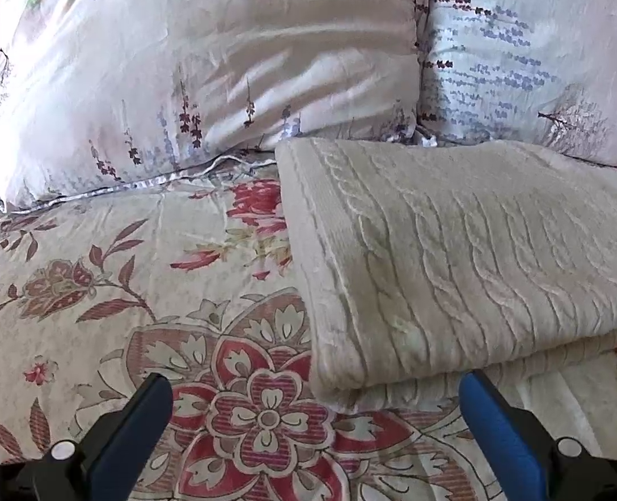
(1) So how far away from us is pixel (424, 319) in this picture? I need it in centimeters. Round it.
Solution: 13
(2) Give the 3D distance separating pixel (424, 319) and pixel (244, 33). I need it in centimeters. Round it.
Solution: 27
(3) What's the range from the camera to pixel (111, 311)? I need it in centimeters. Round it.
Solution: 19
(4) Where along the depth axis is pixel (249, 297), counting from the camera? I need it in centimeters. Round it.
Solution: 20
(5) Along the viewing direction, how far away is pixel (236, 323)? I need it in centimeters. Round it.
Solution: 18
